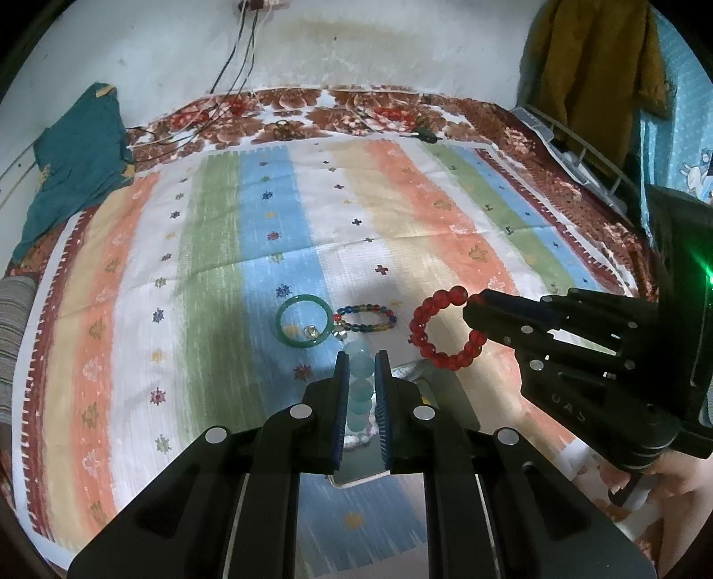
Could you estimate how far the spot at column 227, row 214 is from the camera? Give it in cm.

43.7 centimeters

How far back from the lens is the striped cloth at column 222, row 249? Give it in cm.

38.8 centimeters

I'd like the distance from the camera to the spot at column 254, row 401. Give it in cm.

26.6 centimeters

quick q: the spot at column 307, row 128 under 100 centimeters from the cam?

yes

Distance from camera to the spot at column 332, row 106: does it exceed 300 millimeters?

yes

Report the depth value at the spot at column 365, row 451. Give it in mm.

252 millimeters

